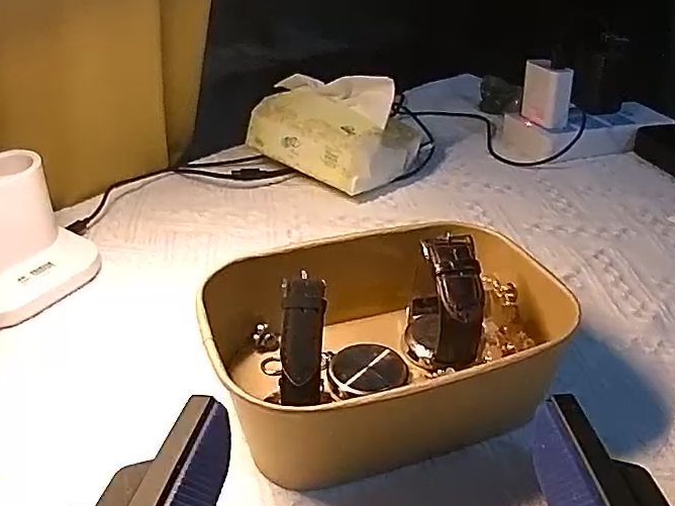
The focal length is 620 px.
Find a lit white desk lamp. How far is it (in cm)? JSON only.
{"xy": [9, 238], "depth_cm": 35.1}
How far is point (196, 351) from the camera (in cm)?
32.1
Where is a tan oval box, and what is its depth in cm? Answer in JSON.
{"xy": [389, 440], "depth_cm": 24.0}
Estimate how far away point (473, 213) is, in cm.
47.0
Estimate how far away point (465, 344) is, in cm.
28.4
